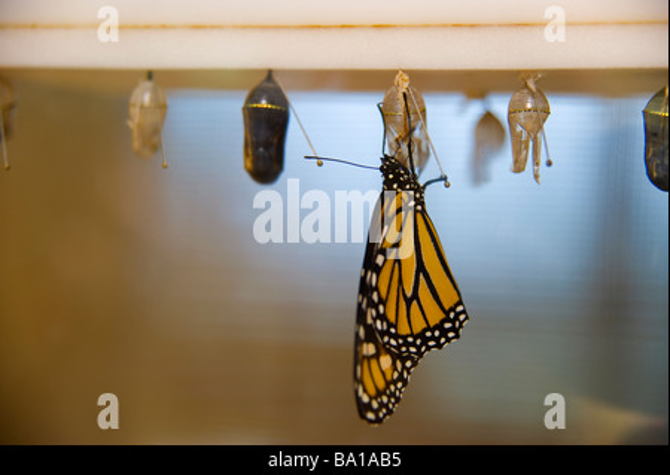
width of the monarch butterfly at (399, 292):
24 millimetres
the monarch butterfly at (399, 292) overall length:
79 millimetres
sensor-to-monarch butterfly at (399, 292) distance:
173 millimetres
